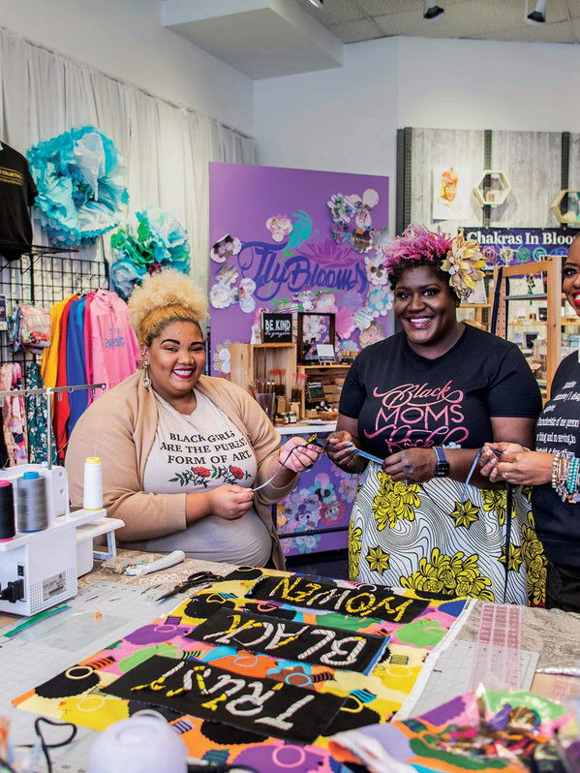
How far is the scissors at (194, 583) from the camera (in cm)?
180.5
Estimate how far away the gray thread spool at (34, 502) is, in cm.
164.7
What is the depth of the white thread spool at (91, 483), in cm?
188.7
